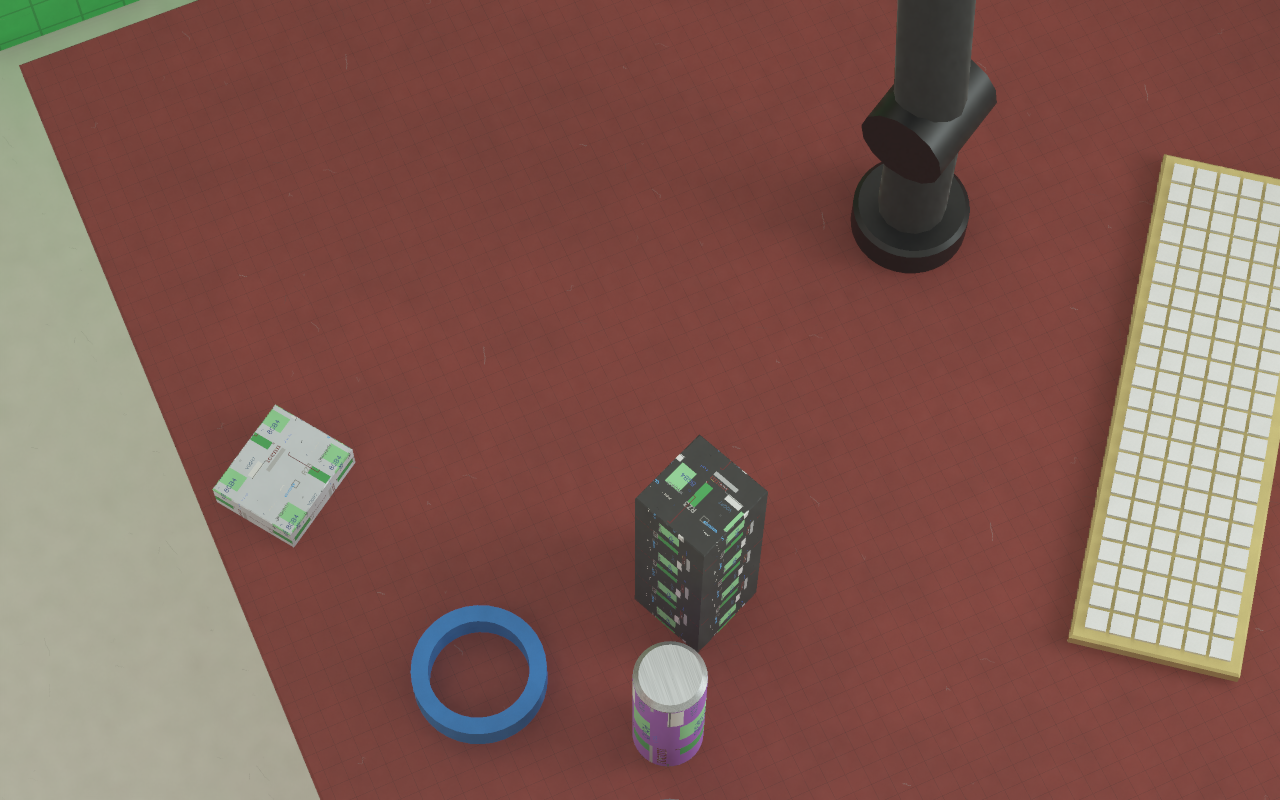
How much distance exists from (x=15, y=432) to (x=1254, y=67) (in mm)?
1434

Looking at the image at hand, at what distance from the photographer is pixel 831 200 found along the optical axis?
87.47 inches

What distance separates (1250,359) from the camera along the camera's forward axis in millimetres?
2143

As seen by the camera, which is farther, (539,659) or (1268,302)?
(1268,302)

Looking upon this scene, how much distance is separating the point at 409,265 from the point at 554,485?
227 mm

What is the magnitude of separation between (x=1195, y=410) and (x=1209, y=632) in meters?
0.18

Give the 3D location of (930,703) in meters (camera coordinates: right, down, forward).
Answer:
(0.218, 0.228, 2.040)

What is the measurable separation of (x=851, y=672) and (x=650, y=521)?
0.792ft

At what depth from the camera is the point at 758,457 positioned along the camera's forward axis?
2.12m

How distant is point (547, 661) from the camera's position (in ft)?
6.73

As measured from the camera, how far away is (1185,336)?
2151mm

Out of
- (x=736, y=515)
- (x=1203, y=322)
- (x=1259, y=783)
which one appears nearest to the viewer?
(x=736, y=515)

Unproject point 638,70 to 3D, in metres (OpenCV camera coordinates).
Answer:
(-0.001, -0.276, 2.274)

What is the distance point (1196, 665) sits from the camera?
2.04 meters

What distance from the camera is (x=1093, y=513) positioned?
209.3cm

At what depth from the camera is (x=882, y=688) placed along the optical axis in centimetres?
204.4

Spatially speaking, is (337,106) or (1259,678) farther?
(337,106)
